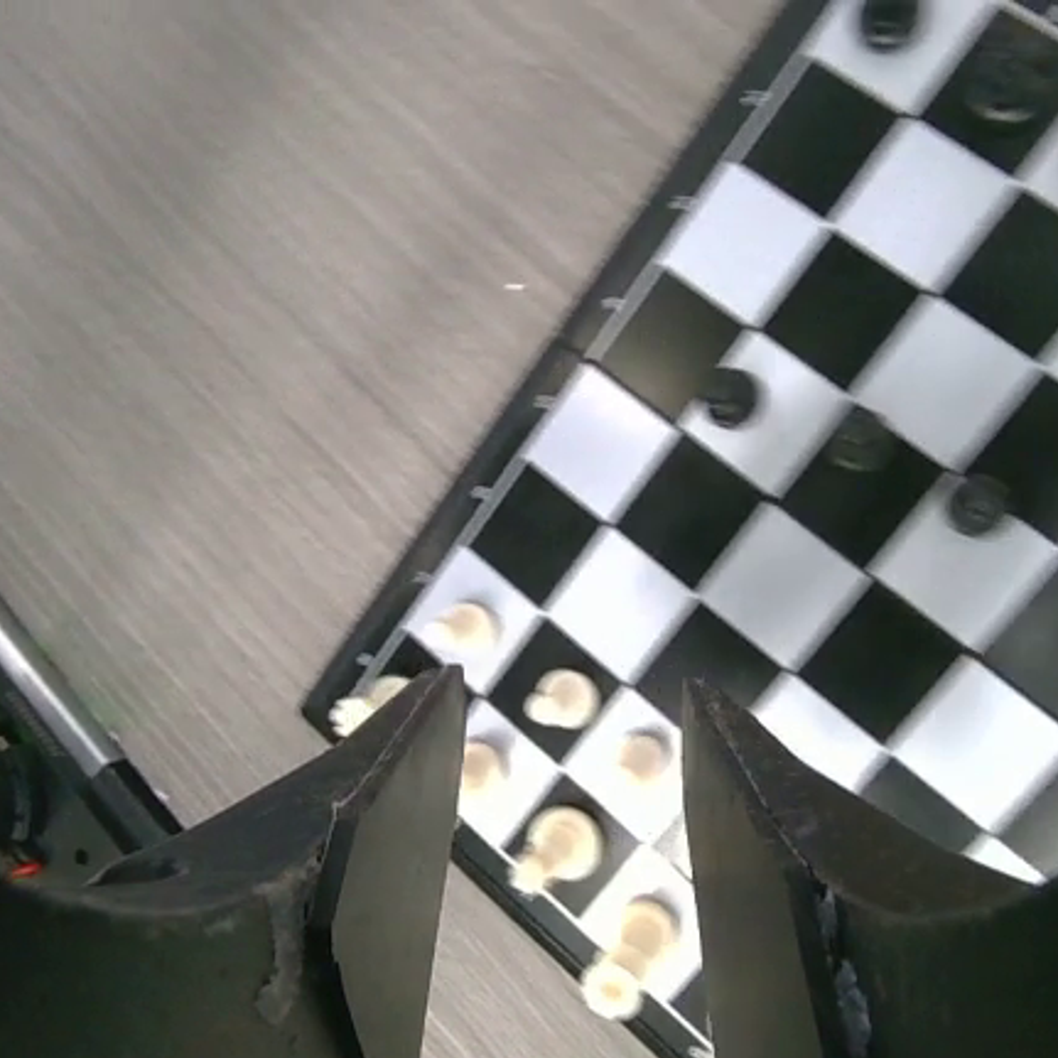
Quick check: width of the white pawn at column 563, row 853? -> Roughly 0.8 inches.
What's the depth of the white pawn at column 563, row 853 in this frame? -> Roughly 10.2 inches.
Estimate the real-world distance between the small black pawn at column 978, row 509 and the board at column 943, row 435. -> Roughly 0.8 inches.
